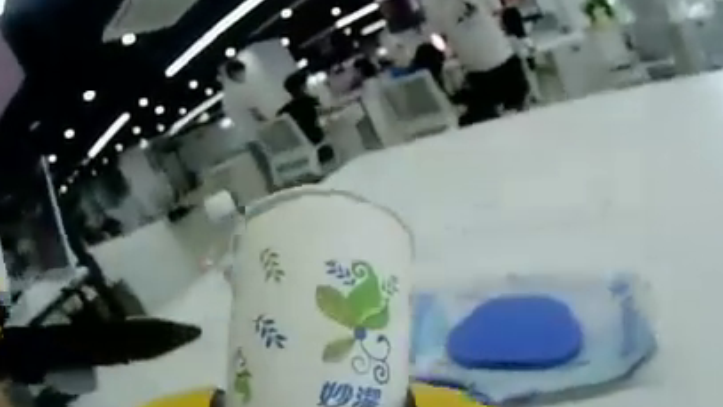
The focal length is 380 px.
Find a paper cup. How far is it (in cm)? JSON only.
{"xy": [324, 260], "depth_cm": 9.9}
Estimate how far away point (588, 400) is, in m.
0.169
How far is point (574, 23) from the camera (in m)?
3.466
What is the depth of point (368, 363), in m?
0.088
